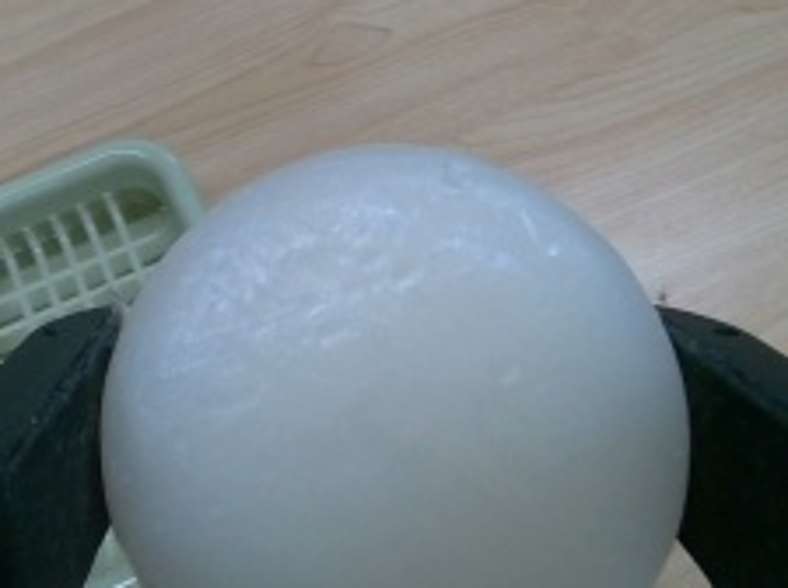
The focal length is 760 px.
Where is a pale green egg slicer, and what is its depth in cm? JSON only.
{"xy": [43, 250], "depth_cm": 23.0}
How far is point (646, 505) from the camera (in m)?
0.078
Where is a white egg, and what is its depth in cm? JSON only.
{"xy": [397, 428], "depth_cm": 7.3}
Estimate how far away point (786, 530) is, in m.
0.073
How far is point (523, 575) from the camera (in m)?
0.073
